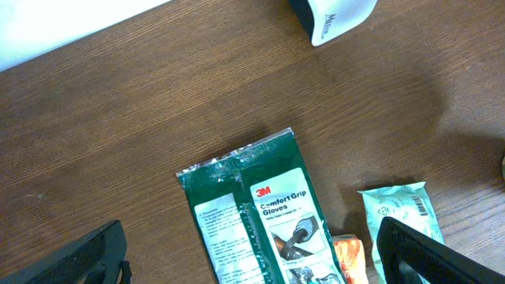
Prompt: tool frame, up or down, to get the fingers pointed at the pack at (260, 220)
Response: You'd move down.

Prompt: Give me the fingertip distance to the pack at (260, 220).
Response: Something like 7 inches.

